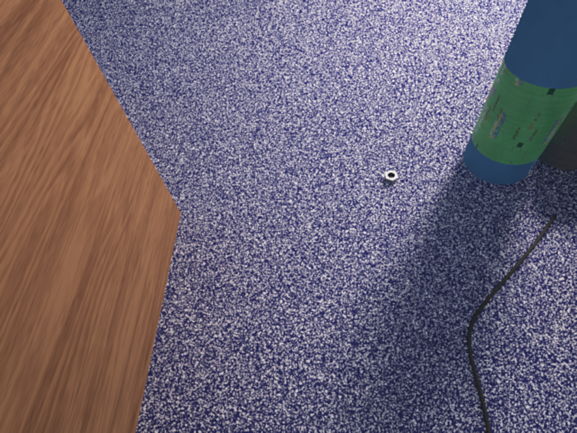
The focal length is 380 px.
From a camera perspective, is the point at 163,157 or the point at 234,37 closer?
the point at 163,157

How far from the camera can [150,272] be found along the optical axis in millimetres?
428

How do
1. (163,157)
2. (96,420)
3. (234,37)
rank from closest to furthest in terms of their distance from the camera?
(96,420), (163,157), (234,37)

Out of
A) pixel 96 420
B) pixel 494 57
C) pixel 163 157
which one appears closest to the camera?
pixel 96 420

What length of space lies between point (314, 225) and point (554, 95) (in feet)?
0.982

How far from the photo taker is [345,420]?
0.370 metres

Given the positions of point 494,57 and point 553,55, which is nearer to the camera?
point 553,55

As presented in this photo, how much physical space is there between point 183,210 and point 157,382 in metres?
0.228

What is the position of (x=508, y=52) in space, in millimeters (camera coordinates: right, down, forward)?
(238, -176, 406)

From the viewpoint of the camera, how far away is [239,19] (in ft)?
2.680

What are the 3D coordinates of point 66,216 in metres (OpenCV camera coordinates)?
(-0.170, 0.000, 0.289)

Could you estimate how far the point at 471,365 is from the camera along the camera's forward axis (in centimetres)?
38.5

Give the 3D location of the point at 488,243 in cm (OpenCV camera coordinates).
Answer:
(24.6, 3.3, 46.5)

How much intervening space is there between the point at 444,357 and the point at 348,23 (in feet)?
2.163

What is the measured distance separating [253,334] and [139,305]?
128 mm

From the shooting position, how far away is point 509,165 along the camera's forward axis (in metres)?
0.481

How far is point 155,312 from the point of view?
43.7 cm

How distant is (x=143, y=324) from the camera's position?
1.336 ft

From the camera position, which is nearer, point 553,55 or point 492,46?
point 553,55

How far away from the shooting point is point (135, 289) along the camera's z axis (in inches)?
15.45

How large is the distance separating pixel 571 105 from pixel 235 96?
19.11 inches

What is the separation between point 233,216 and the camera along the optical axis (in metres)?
0.521

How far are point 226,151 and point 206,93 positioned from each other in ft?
0.512
